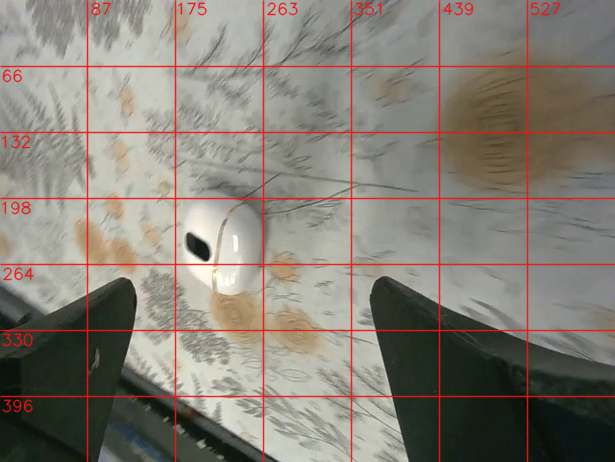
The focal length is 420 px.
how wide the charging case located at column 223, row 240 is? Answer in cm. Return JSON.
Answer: {"estimate_cm": 4.4}
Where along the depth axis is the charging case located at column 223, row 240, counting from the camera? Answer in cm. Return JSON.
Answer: {"estimate_cm": 20.7}
